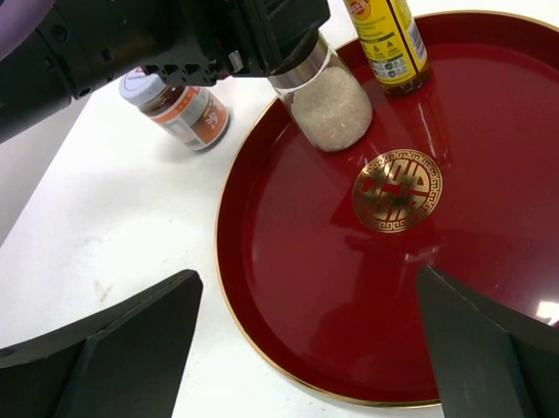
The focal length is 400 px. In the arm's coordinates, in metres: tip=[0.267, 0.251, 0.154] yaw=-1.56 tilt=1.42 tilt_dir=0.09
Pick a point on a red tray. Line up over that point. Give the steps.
Red tray: at (518, 151)
Spot straight below the gripper: (411, 347)
Offset right in the image ≈ 0.090 m
Offset up in the image ≈ 0.118 m
Image right, in the arm's axes = (cos(yaw), sin(yaw)) = (cos(-1.56), sin(-1.56)) = (0.011, -1.000)
Image up, in the arm's axes = (-sin(yaw), cos(yaw)) = (1.000, 0.011)
Move = offset right × image right + offset up × image up = 0.090 × (0.011, -1.000) + 0.118 × (1.000, 0.011) = (0.119, -0.089) m
Target = tip + move = (0.267, 0.251) + (0.119, -0.089) = (0.386, 0.162) m
Length of the move = √(0.119² + (-0.089)²) = 0.149 m
Lined up before moving (within 0.02 m)? 0.149 ≥ 0.02, so no
